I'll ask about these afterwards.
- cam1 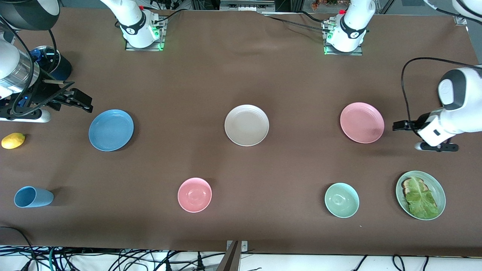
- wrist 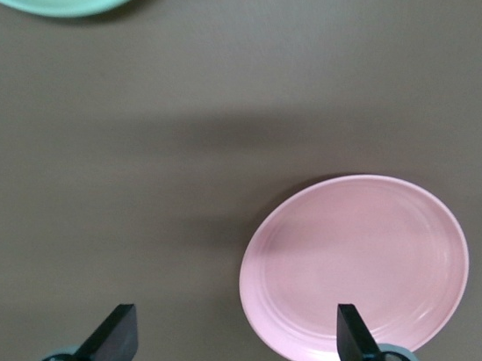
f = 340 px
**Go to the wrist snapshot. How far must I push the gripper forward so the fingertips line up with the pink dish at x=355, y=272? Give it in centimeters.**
15.1 centimeters

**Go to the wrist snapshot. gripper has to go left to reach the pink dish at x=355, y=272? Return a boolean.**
false

